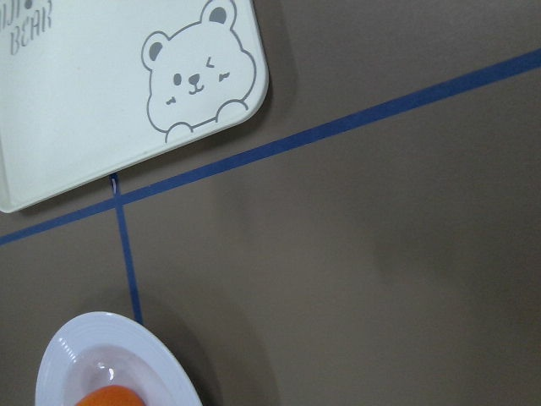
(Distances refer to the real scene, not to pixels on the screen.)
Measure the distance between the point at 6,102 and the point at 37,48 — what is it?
0.081 meters

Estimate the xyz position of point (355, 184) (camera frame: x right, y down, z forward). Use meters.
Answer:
(0.058, -0.012, 0.271)

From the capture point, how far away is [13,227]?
464 mm

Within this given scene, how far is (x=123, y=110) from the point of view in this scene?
371 mm

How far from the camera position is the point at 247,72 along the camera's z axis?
0.307m

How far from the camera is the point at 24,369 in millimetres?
461

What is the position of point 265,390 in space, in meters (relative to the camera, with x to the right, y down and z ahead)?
(-0.005, 0.148, 0.307)

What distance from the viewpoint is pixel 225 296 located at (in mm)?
323

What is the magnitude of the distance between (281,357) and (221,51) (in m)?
0.248

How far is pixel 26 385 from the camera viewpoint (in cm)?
45.8

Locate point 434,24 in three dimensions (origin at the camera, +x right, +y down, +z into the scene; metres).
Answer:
(0.103, -0.112, 0.247)

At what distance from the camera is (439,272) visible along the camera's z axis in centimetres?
24.7

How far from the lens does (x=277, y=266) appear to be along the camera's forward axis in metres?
0.301

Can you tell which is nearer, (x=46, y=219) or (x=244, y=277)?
(x=244, y=277)

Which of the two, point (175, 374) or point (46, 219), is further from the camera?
point (46, 219)

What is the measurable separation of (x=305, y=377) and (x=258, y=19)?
0.908ft

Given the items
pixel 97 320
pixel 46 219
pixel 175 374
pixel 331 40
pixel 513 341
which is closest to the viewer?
pixel 513 341

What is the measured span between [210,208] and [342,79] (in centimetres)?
14.7

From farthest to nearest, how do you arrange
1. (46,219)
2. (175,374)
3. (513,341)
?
(46,219) → (175,374) → (513,341)

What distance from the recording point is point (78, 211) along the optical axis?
0.408m

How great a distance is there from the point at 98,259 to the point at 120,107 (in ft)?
0.501

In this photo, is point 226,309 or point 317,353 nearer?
point 317,353

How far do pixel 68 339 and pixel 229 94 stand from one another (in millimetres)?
269
